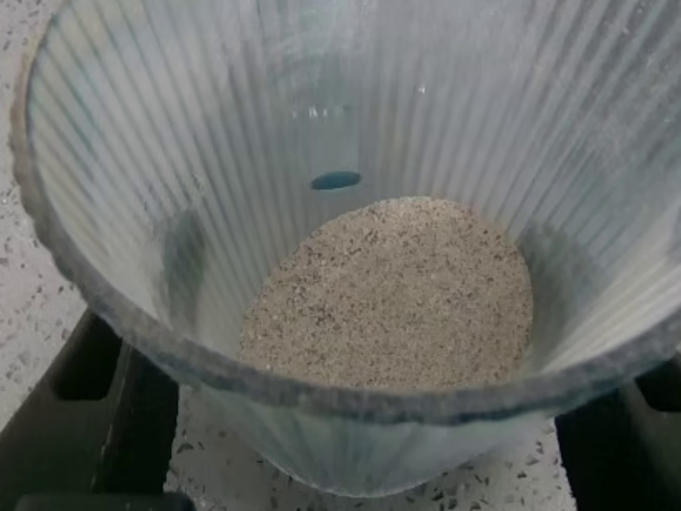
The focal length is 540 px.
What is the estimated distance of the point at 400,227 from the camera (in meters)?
0.170

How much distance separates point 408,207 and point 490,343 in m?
0.048

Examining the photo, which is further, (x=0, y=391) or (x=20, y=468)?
(x=0, y=391)

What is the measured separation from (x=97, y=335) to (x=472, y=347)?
10.6 centimetres

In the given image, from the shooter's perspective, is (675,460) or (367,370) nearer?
(675,460)

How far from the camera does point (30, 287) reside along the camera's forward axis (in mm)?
171

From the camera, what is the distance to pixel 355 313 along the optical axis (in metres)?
0.161

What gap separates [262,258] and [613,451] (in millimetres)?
101

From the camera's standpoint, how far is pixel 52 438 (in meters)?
0.069

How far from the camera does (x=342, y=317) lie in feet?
0.528

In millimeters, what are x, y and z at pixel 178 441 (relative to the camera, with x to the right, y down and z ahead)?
(-47, 55, 154)

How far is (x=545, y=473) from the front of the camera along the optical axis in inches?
6.03

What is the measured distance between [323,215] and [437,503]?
0.088 meters

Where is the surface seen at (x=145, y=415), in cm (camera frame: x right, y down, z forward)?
(-3.1, 2.5, 8.3)

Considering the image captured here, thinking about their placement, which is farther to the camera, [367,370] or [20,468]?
[367,370]

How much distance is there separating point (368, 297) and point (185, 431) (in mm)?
67

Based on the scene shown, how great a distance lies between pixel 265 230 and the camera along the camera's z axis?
151mm

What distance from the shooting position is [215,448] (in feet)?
0.504

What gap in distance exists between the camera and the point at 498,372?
0.155 m

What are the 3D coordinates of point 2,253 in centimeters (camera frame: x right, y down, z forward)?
(-11.5, -0.1, 17.6)

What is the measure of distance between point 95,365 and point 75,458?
0.019 m
